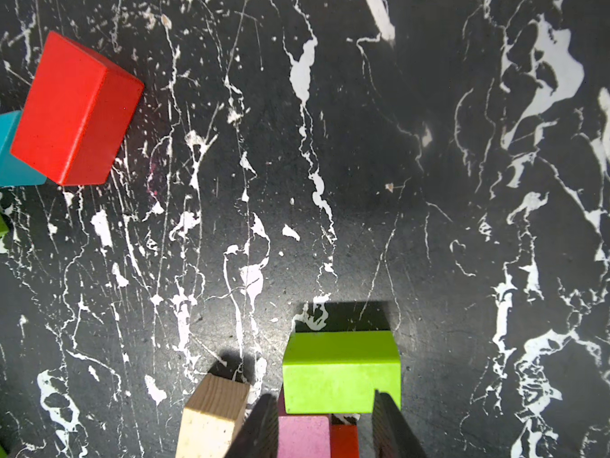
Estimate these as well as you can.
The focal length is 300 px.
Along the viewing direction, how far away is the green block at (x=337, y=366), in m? about 0.153 m
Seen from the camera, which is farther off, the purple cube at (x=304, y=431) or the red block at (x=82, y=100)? the purple cube
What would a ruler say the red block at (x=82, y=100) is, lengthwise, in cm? about 5.9 cm
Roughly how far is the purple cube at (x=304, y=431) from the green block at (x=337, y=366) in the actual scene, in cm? about 4.0 cm
